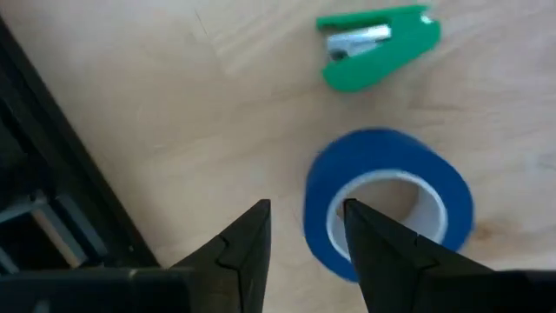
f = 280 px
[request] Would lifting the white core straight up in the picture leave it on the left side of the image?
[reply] no
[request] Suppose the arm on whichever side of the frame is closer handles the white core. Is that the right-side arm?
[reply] yes
